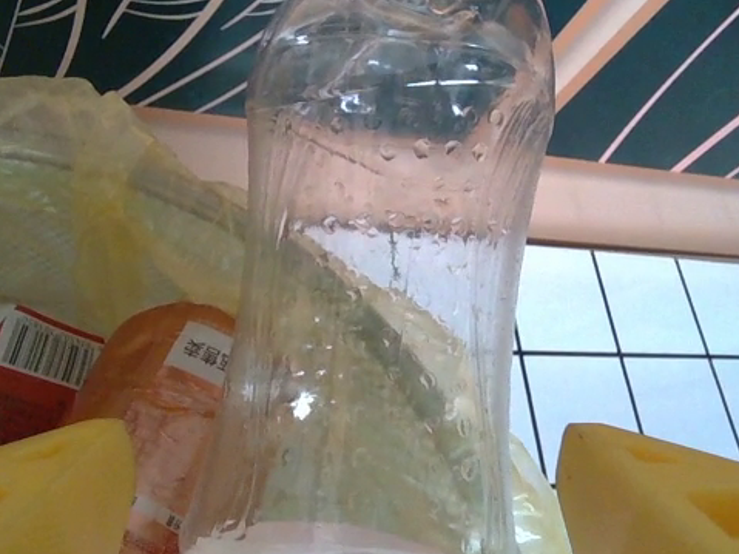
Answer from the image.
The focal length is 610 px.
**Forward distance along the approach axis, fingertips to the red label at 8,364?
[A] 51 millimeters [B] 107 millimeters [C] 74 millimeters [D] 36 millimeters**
[C]

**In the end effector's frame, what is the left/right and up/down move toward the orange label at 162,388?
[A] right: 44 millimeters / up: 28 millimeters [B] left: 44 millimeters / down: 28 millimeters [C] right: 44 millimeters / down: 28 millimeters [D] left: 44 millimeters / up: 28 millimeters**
[B]

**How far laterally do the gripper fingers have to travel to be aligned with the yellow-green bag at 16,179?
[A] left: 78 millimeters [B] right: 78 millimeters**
[A]

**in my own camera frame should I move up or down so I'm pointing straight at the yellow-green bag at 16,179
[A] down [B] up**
[B]

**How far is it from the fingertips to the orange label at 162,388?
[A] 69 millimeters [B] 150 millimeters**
[A]

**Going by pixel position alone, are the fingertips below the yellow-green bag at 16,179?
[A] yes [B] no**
[A]

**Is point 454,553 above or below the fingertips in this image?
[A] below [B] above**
[A]

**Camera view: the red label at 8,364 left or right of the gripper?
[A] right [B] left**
[B]

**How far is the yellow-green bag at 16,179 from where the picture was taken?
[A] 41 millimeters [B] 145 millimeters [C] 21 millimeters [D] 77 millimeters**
[B]

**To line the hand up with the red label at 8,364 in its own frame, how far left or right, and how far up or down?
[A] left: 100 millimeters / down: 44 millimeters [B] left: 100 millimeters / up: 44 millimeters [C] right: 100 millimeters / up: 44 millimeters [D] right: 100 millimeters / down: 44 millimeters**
[A]

